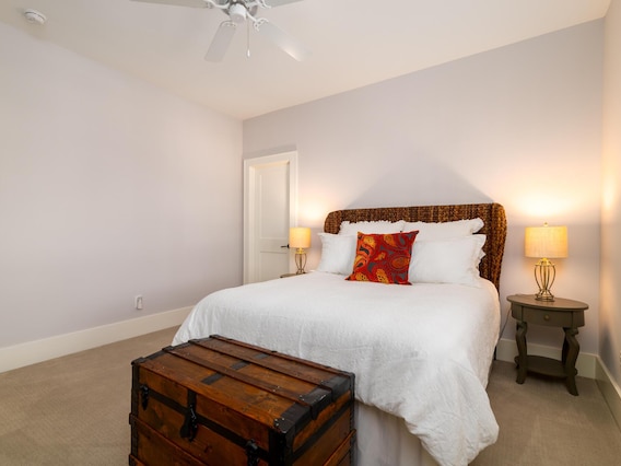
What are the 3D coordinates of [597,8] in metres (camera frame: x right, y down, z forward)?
(2.00, -1.57, 2.39)

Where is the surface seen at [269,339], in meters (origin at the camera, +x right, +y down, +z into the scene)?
(-0.21, 0.54, 1.64)

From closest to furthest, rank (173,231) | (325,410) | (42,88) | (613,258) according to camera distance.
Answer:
(325,410) → (613,258) → (42,88) → (173,231)

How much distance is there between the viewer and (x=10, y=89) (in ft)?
7.91

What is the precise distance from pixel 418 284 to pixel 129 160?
9.62 ft

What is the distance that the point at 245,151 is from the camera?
176 inches

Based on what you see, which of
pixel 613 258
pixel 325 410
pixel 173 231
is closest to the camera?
pixel 325 410

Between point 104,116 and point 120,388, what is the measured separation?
241 cm

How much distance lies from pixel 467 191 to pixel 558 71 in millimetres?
1094

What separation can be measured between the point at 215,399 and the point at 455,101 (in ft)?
10.2

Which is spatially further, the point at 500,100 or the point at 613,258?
the point at 500,100

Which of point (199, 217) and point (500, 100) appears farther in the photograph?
point (199, 217)

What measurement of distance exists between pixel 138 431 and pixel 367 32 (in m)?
2.96

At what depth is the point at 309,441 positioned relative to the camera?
3.61ft

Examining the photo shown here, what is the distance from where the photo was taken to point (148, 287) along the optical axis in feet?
11.1

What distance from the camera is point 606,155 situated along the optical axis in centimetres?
240

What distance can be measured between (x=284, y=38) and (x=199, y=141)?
85.5 inches

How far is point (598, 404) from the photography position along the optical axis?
6.98 feet

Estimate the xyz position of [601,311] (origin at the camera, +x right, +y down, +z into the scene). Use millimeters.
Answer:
(2109, 568, 2483)

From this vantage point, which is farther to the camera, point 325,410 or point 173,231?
point 173,231

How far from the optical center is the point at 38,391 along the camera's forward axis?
2090mm

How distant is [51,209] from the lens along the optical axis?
2.64 metres

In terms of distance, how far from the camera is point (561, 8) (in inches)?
93.6
